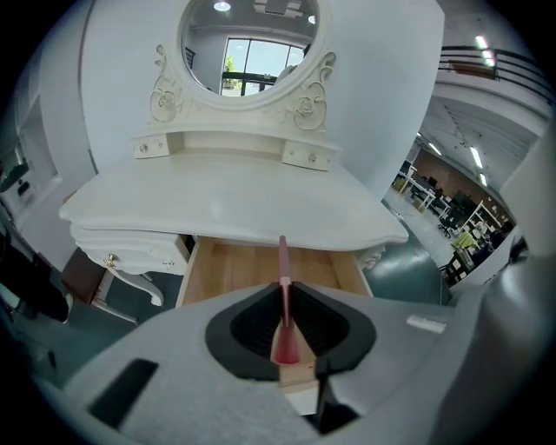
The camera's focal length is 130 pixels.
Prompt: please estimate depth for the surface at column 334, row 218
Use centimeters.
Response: 24.5

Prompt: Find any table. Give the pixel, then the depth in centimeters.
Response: column 234, row 200, 22.9cm

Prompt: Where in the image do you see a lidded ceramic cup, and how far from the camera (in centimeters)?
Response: No lidded ceramic cup in this image.

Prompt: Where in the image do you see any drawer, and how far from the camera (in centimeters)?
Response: column 234, row 265, 27.2cm

